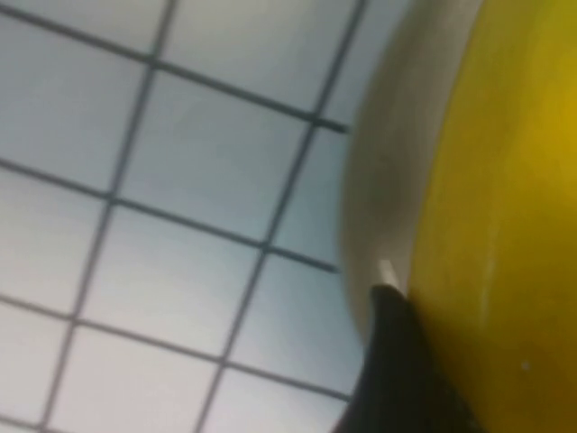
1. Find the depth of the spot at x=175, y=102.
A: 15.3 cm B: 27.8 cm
A: 15.3 cm
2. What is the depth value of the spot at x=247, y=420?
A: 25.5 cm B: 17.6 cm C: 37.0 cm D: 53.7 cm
B: 17.6 cm
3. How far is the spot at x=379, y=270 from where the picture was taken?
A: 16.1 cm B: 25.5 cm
A: 16.1 cm
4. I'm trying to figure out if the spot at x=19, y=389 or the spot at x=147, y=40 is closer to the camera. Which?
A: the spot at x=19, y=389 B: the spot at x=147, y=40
B: the spot at x=147, y=40
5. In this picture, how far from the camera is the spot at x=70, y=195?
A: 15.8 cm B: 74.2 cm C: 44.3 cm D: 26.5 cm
A: 15.8 cm
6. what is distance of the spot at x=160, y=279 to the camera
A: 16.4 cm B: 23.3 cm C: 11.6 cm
A: 16.4 cm
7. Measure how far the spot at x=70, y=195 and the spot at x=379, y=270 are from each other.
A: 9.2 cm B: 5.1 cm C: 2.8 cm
A: 9.2 cm
